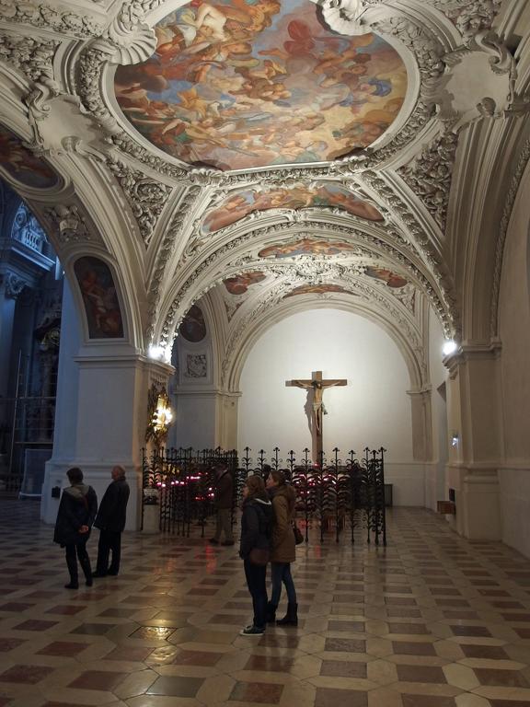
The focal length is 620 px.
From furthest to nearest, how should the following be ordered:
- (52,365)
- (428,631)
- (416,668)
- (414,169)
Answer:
(52,365) → (414,169) → (428,631) → (416,668)

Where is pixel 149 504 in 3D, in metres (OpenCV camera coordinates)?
(-2.24, 2.94, 12.10)

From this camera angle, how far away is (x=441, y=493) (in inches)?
666

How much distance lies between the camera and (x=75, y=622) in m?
5.71

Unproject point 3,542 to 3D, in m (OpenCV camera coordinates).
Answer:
(-4.36, 3.15, 10.38)

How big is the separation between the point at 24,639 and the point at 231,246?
10.8 metres

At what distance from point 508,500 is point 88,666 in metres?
8.35

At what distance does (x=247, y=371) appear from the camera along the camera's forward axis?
21.7 m

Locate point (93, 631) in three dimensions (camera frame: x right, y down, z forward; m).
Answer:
(-1.50, 2.43, 5.45)

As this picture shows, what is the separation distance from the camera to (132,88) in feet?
29.0

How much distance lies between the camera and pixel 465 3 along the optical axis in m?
6.96

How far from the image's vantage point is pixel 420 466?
1962cm

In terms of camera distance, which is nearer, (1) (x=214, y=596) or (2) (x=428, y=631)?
(2) (x=428, y=631)

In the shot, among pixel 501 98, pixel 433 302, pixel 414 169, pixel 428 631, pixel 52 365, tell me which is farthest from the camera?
pixel 52 365

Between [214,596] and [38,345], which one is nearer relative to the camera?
[214,596]

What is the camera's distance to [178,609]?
624 cm

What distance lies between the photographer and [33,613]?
598 cm

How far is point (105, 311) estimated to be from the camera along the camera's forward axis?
44.0ft

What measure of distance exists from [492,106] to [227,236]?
23.0 ft

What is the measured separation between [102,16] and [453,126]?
17.3 ft

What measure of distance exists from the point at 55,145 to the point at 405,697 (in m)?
9.29

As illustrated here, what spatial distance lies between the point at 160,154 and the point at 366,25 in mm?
4510

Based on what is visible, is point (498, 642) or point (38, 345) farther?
point (38, 345)
